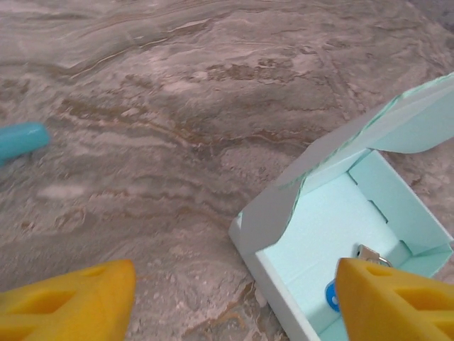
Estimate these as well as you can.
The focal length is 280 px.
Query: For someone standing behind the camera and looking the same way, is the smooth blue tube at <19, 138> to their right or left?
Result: Left.
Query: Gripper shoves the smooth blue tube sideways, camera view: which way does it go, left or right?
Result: Left.
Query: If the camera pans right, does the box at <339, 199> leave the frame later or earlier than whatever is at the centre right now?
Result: Later.
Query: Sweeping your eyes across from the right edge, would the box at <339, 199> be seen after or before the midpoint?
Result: Before.
